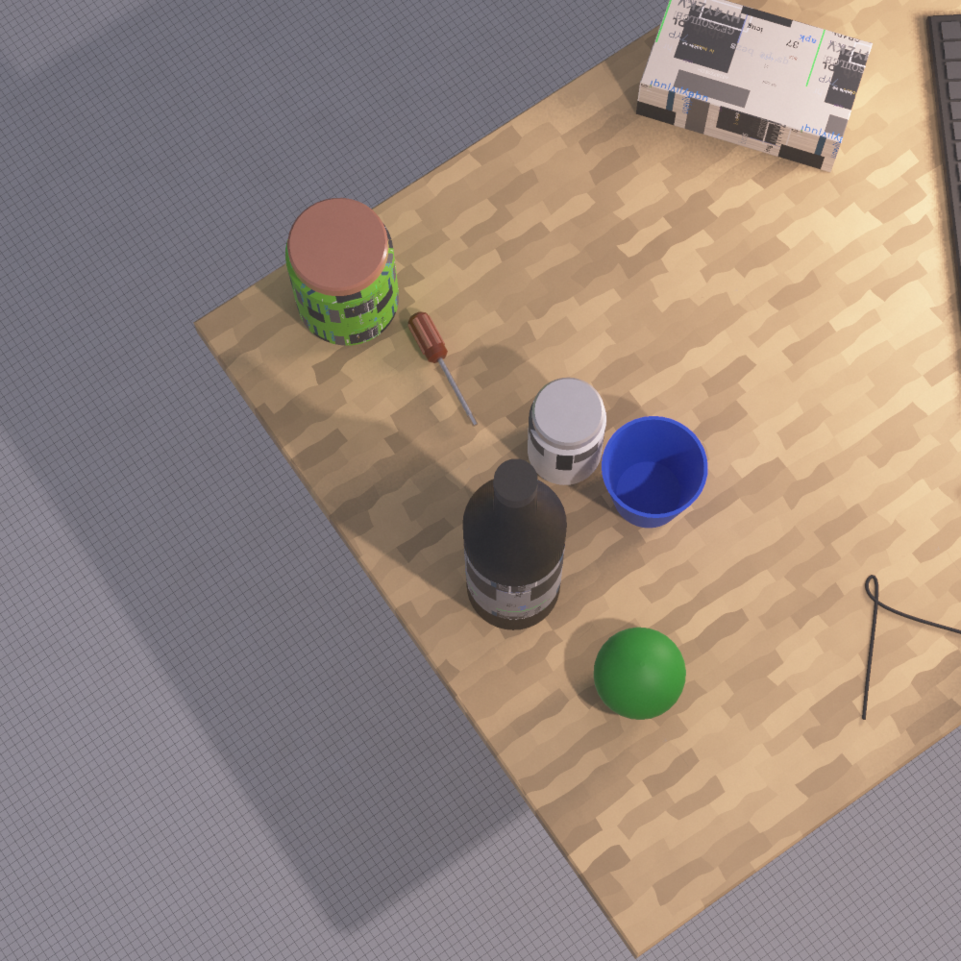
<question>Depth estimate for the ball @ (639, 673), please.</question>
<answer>1.65 metres</answer>
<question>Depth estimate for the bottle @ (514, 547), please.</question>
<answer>1.53 metres</answer>
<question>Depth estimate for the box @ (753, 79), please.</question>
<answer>1.80 metres</answer>
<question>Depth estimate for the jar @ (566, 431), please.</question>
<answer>1.66 metres</answer>
